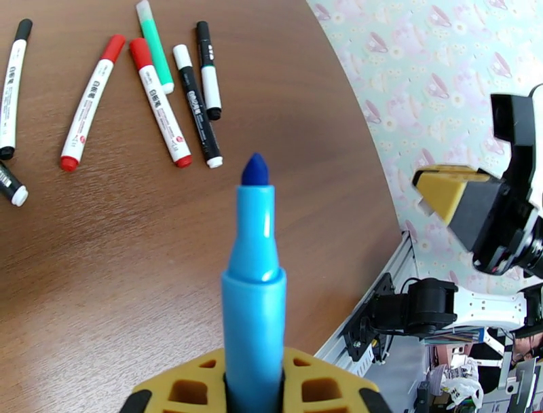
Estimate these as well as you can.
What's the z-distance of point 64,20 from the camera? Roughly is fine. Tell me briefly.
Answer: Estimated at 18 centimeters.
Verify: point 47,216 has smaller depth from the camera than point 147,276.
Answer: yes
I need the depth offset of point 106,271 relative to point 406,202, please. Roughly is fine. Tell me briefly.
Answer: Roughly -47 centimeters.
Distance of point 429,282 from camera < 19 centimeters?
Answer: no
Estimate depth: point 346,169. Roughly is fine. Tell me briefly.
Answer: 47 centimeters, roughly.
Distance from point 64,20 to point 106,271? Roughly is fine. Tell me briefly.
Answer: approx 25 centimeters
